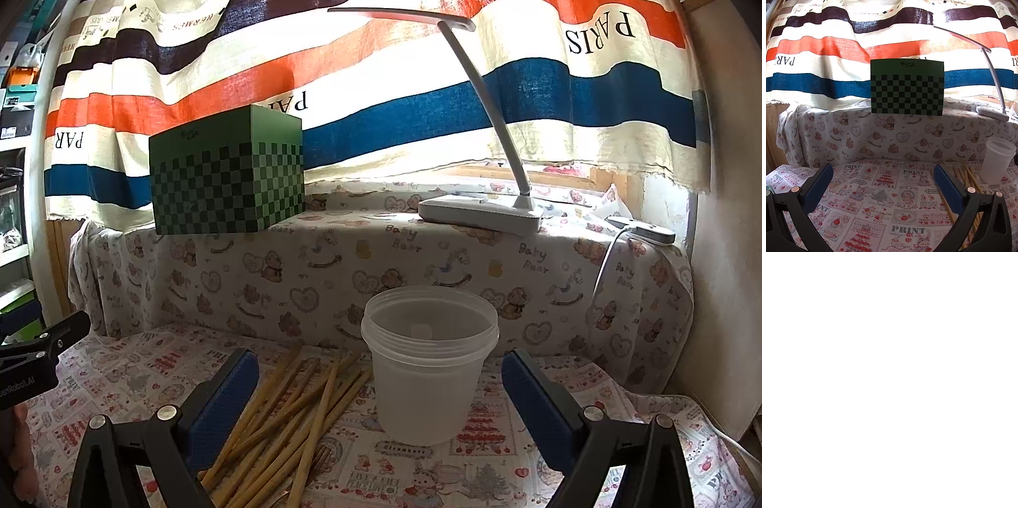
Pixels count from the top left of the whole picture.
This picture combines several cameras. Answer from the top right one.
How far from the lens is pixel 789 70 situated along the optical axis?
0.275m

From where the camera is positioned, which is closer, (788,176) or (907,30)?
(788,176)

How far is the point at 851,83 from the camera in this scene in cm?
32.1

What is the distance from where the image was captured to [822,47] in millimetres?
270

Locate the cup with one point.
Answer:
[998,160]

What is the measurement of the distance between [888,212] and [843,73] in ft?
1.173

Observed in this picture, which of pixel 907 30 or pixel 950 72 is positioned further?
pixel 950 72

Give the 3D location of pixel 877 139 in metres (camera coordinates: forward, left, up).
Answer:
(0.328, 0.040, -0.036)

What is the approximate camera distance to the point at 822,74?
0.306 m

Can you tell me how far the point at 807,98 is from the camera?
0.301 metres

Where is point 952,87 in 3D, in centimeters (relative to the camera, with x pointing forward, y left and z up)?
(37.7, -22.3, 14.0)

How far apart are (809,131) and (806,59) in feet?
0.799

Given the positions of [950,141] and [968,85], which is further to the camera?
[968,85]

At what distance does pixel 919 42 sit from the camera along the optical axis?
1.135 ft

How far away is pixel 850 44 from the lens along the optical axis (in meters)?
0.272

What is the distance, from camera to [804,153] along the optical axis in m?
0.368

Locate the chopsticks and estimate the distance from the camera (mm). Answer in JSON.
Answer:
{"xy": [966, 180], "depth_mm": 237}

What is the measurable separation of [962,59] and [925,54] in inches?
5.71

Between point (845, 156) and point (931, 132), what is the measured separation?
0.265 m
